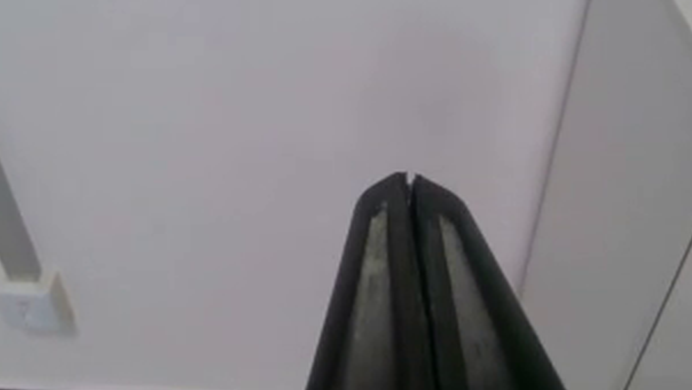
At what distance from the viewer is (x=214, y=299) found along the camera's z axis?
2.380 feet

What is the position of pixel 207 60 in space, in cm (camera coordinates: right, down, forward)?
(-10.5, -9.9, 55.9)

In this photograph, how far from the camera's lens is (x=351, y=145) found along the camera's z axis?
60.2cm

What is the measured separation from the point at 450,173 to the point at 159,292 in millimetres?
311

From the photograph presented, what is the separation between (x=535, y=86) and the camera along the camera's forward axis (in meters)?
0.558

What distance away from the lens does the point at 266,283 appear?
0.708 meters

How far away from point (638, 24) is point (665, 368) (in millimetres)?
187

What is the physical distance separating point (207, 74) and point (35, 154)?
0.570ft

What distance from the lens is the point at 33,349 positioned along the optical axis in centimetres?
78.8

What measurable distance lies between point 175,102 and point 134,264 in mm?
192

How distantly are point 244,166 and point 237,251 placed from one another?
0.324 ft

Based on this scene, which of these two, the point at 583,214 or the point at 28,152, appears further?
the point at 28,152

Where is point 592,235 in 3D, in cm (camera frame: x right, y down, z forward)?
(15.7, 2.6, 47.9)

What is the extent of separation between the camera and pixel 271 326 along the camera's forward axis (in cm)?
75.2

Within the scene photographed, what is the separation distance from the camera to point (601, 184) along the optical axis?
0.465 metres

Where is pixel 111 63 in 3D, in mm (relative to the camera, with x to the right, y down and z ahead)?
(-178, -99, 563)

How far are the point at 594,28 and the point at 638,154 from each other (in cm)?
11.9

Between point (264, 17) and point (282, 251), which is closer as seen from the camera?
point (264, 17)

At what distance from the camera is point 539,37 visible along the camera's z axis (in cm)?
53.4

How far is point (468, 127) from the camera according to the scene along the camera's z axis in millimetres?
585
